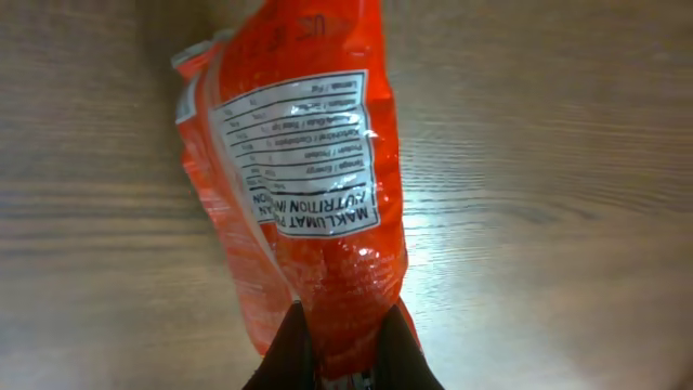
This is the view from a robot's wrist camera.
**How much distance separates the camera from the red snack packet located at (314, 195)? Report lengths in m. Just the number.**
0.069

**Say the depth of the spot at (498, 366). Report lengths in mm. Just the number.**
320

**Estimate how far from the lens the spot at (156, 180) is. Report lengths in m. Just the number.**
0.161

